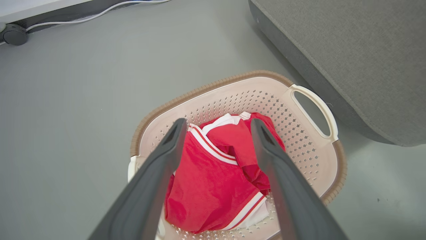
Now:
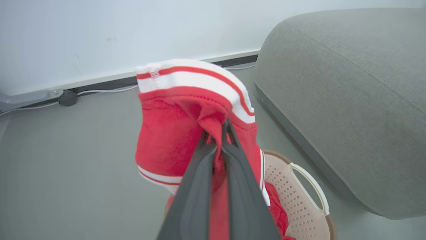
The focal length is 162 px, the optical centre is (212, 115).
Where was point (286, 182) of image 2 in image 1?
[285, 110]
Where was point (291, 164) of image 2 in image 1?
[292, 86]
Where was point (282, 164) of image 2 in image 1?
[282, 88]
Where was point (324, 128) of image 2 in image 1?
[338, 40]
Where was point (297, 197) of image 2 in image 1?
[296, 126]
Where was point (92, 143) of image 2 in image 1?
[52, 84]
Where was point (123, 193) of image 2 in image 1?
[95, 136]
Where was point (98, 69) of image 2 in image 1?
out of view
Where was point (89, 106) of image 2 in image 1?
[43, 43]
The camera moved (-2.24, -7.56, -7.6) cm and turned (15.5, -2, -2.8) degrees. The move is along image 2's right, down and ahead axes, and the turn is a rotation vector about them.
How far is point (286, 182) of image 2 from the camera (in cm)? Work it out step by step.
In image 1: (285, 110)
Lens distortion: small
With the camera's turn undone = (285, 110) rotated by (-15.5, 2, 2.8) degrees = (294, 159)
Parallax in y = 159 - 182 = -23 px
Pixels from centre = 159 - 115 = 44 px
Depth = (focal length * move down - pixels from centre * move ahead) / parallax = (162 * (-7.56) - 44 * (-7.6)) / (-23) = (-1224.72 - (-334.4)) / (-23) = -890.32 / (-23) = 38.7 cm
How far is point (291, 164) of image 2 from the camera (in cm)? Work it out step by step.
In image 1: (292, 86)
Lens distortion: small
With the camera's turn undone = (292, 86) rotated by (-15.5, 2, 2.8) degrees = (299, 134)
Parallax in y = 134 - 164 = -30 px
Pixels from centre = 134 - 115 = 19 px
Depth = (focal length * move down - pixels from centre * move ahead) / parallax = (162 * (-7.56) - 19 * (-7.6)) / (-30) = (-1224.72 - (-144.4)) / (-30) = -1080.32 / (-30) = 36.0 cm
